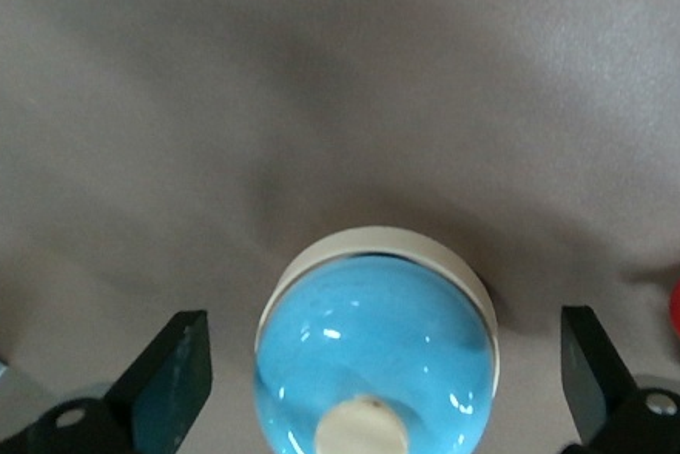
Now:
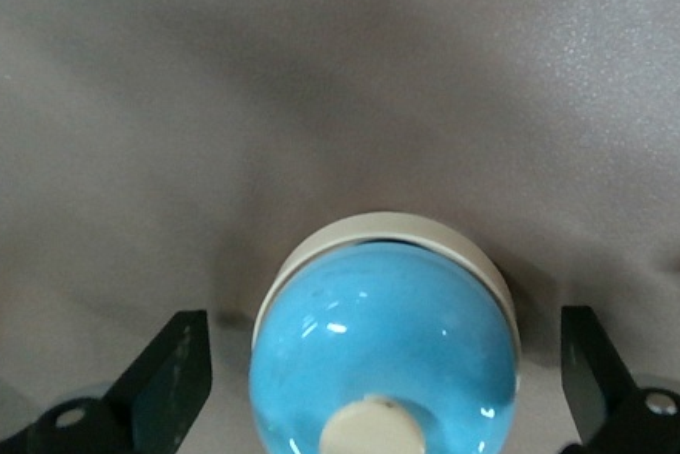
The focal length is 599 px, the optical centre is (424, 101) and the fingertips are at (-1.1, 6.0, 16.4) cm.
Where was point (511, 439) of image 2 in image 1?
[487, 431]
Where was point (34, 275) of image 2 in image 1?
[55, 273]
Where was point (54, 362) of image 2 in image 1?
[74, 358]
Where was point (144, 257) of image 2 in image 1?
[157, 249]
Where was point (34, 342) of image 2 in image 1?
[57, 338]
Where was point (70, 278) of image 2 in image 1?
[89, 273]
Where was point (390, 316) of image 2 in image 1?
[379, 324]
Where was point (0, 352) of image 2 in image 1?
[25, 349]
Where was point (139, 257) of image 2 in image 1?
[153, 249]
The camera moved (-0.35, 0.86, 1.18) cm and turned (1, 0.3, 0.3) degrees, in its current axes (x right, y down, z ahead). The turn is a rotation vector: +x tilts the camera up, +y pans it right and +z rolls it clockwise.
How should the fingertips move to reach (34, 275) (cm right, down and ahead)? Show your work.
In image 1: (55, 273)
Lens distortion: small
Corrected for the turn = (55, 273) rotated by (-1, -0.3, -0.3) degrees = (50, 287)
Shift in x = 50 - 34 = 16 px
Pixels from centre = 50 - 424 = -374 px
Depth = (focal length * move right - pixels from centre * move ahead) / shift = (599 * (-0.35) - (-374) * 1.18) / 16 = (-209.65 - (-441.32)) / 16 = 231.67 / 16 = 14.5 cm
Right of the camera = (x - centre x) * depth / focal length = (34 - 424) * 14.5 / 599 = -9.4 cm
Down from the camera = (y - centre y) * depth / focal length = (275 - 101) * 14.5 / 599 = 4.2 cm
Offset = (right, down, depth) - fingertips = (-9.4, 4.2, 14.5) - (-1.1, 6.0, 16.4) = (-8.3, -1.8, -1.9) cm
If I closed now, would that point be between the fingertips? no
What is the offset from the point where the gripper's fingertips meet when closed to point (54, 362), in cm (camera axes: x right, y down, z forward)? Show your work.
In image 1: (74, 358)
Lens distortion: small
Corrected for the turn = (74, 358) rotated by (-1, -0.3, -0.3) degrees = (68, 373)
Shift in x = 68 - 54 = 14 px
Pixels from centre = 68 - 424 = -356 px
Depth = (focal length * move right - pixels from centre * move ahead) / shift = (599 * (-0.35) - (-356) * 1.18) / 14 = (-209.65 - (-420.08)) / 14 = 210.43 / 14 = 15.0 cm
Right of the camera = (x - centre x) * depth / focal length = (54 - 424) * 15.0 / 599 = -9.3 cm
Down from the camera = (y - centre y) * depth / focal length = (362 - 101) * 15.0 / 599 = 6.5 cm
Offset = (right, down, depth) - fingertips = (-9.3, 6.5, 15.0) - (-1.1, 6.0, 16.4) = (-8.2, 0.5, -1.4) cm
If I closed now, would that point be between the fingertips? no
